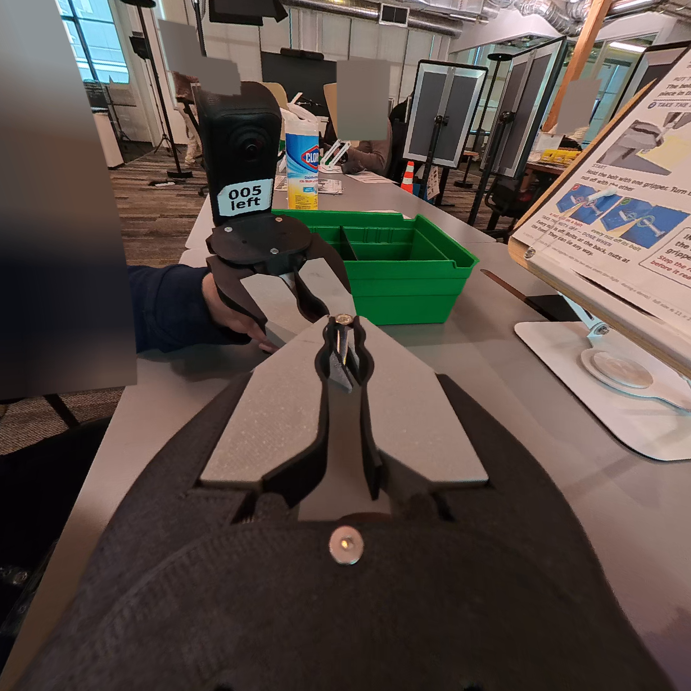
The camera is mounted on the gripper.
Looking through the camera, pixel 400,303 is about 39.0cm away.
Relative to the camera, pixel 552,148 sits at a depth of 269.3cm.
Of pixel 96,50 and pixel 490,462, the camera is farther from pixel 96,50.
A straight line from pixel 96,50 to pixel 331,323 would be 778.4cm long.
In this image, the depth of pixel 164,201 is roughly 352.4cm.
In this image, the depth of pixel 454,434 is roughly 7.5cm.
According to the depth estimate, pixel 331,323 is 12.5cm from the camera.
